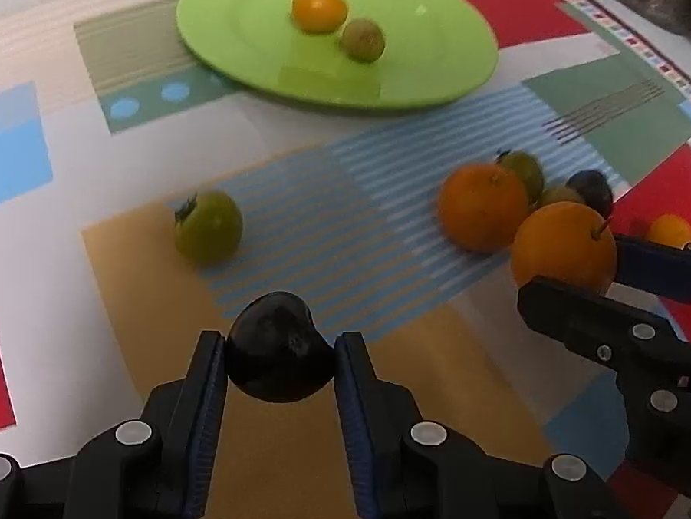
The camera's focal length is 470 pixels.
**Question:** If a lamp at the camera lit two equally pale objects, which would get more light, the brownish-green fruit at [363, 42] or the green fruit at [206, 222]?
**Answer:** the green fruit

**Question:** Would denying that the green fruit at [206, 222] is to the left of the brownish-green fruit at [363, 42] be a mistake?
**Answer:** yes

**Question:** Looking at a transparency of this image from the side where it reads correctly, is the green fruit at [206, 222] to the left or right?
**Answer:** left

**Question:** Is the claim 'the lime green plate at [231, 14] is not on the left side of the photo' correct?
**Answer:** no

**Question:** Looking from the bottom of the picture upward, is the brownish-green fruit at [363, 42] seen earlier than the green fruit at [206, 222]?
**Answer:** no

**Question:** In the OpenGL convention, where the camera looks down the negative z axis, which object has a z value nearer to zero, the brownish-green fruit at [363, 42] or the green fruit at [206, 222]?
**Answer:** the green fruit

